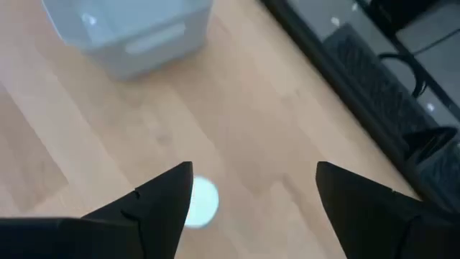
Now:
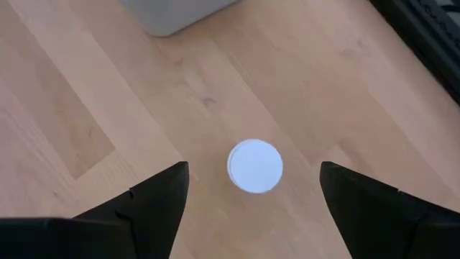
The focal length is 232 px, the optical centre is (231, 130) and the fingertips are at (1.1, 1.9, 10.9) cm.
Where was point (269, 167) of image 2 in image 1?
[203, 204]
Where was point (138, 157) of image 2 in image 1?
[90, 191]
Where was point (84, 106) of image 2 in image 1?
[40, 141]
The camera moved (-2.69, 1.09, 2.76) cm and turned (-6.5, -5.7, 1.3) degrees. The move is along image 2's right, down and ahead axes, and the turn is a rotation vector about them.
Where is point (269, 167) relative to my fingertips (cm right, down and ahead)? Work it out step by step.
Match in image 1: (203, 204)
Lens distortion: small
Without the rotation = (203, 204) rotated by (6.5, 5.7, -1.3) degrees = (228, 176)
Disparity in x = 228 − 269 = -41 px
Pixels from centre = 228 − 231 = -3 px
Depth = (focal length × move right − pixels from centre × move ahead) / disparity = (232 × (-2.69) − (-3) × 2.76) / (-41) = (-624.08 − (-8.28)) / (-41) = -615.8 / (-41) = 15.0 cm
Right of the camera = (x − centre x) × depth / focal length = (269 − 231) × 15.0 / 232 = 2.5 cm
Down from the camera = (y − centre y) × depth / focal length = (167 − 130) × 15.0 / 232 = 2.4 cm
Offset = (right, down, depth) − fingertips = (2.5, 2.4, 15.0) − (1.1, 1.9, 10.9) = (1.4, 0.5, 4.1) cm
Is that point where the fingertips would close? no
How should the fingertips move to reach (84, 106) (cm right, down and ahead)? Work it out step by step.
Match in image 1: (40, 141)
Lens distortion: small
Without the rotation = (40, 141) rotated by (6.5, 5.7, -1.3) degrees = (76, 119)
Disparity in y = 119 − 106 = 13 px
Pixels from centre = 119 − 130 = -11 px
Depth = (focal length × move down − pixels from centre × move ahead) / disparity = (232 × 1.09 − (-11) × 2.76) / 13 = (252.88 − (-30.36)) / 13 = 283.24 / 13 = 21.8 cm
Right of the camera ≈ -14.0 cm
Down from the camera ≈ -2.3 cm
Offset = (right, down, depth) − fingertips = (-14.0, -2.3, 21.8) − (1.1, 1.9, 10.9) = (-15.1, -4.2, 10.9) cm
Is that point where the fingertips would close? no
